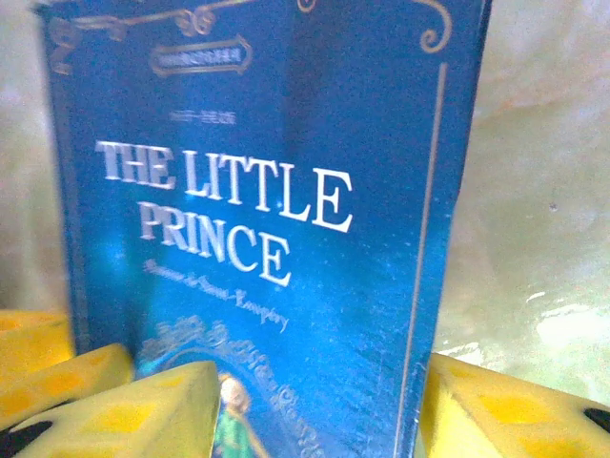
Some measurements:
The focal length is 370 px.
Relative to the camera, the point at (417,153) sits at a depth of 0.080 meters.
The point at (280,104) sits 0.095 meters from the camera.
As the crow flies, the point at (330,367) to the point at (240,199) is 0.053 meters.
